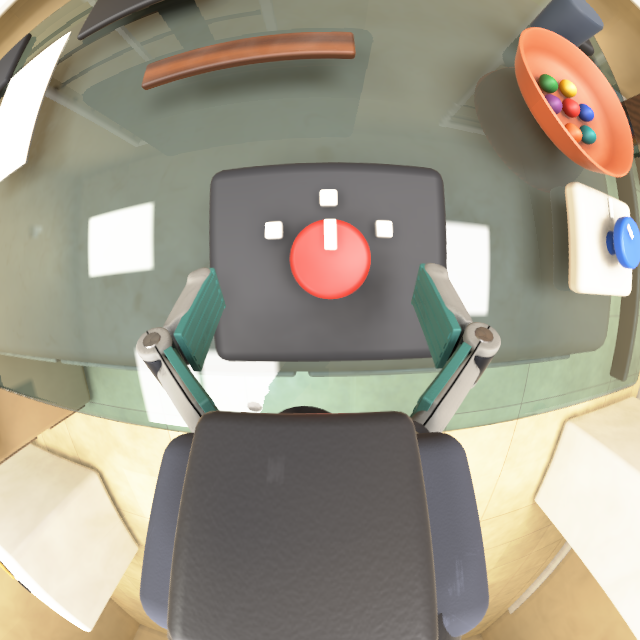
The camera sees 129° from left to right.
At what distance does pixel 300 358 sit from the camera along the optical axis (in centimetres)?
20.5

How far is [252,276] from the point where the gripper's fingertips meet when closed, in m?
0.07

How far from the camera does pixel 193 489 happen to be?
29 millimetres

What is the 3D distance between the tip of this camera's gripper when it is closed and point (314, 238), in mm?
37

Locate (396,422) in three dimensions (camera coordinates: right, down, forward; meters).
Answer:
(0.010, 0.014, 0.035)

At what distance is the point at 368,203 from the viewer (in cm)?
18.3

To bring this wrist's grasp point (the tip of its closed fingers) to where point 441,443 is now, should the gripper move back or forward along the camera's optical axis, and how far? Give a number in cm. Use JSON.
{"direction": "back", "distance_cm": 8.3}

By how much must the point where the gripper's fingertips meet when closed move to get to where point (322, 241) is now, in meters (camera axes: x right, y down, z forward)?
(0.003, -0.027, 0.024)

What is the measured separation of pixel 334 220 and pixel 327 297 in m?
0.04

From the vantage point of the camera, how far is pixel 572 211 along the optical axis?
194mm

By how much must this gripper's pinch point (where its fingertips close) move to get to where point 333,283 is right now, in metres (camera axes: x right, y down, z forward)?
(0.009, -0.003, 0.028)

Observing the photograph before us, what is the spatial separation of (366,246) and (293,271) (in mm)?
45

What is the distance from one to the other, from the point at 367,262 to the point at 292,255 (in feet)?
0.14

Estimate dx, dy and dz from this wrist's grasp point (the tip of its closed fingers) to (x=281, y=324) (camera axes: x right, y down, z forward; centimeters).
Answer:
(-2.6, 2.1, 6.3)

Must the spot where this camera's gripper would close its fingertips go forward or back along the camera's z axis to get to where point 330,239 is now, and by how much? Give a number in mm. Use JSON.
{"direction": "forward", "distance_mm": 20}

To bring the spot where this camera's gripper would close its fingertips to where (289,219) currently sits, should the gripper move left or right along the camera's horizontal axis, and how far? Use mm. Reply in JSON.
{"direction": "left", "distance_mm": 20}

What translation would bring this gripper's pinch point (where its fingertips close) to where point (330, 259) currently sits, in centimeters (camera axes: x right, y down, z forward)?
(0.7, -1.7, 2.5)

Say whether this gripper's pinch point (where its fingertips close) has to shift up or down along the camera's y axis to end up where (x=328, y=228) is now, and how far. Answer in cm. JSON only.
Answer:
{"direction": "up", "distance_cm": 3.4}

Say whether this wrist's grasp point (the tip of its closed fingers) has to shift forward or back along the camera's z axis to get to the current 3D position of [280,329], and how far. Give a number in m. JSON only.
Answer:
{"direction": "forward", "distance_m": 0.063}

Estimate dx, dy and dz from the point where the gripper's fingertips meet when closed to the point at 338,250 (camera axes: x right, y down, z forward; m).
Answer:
(0.012, -0.022, 0.024)
